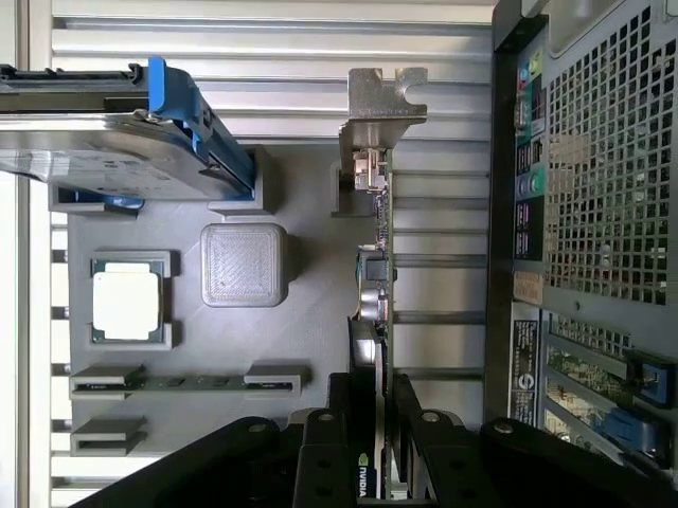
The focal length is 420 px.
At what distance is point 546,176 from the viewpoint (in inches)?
8.97

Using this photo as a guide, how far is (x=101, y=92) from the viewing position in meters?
0.130

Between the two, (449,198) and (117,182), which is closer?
(117,182)

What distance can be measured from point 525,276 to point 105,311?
26.2 centimetres

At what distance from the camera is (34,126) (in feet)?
0.436

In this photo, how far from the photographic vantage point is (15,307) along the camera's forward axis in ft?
0.942

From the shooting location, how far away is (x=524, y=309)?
0.269 metres

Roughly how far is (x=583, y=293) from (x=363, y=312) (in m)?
0.104

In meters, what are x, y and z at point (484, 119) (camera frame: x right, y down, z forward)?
(0.099, -0.096, 0.285)

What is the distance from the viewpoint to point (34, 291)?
0.287 meters

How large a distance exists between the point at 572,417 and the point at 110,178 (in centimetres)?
27.2

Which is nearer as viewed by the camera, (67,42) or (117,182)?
(117,182)

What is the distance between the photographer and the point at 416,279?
288 millimetres

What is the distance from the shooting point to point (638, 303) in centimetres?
15.6

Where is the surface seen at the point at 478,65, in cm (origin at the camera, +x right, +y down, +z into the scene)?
(9.5, -13.2, 28.4)

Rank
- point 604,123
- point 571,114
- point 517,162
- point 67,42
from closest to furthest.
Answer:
point 604,123, point 571,114, point 517,162, point 67,42

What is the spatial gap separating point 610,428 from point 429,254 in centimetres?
15.3

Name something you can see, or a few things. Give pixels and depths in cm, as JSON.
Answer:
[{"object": "gpu", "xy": [374, 278], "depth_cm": 16.8}, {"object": "silver bracket", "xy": [385, 101], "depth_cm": 13.5}, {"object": "hard drive", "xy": [116, 148], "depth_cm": 15.5}]
